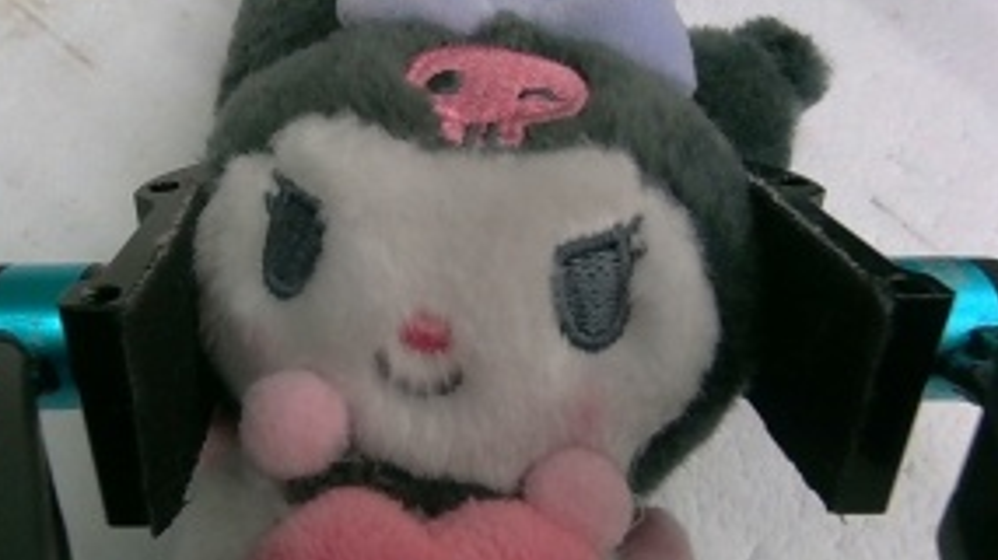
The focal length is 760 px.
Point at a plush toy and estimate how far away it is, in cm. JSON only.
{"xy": [474, 246], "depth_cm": 7.7}
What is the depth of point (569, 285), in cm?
7.7
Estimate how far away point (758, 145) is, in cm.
10.8
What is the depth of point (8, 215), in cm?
11.8
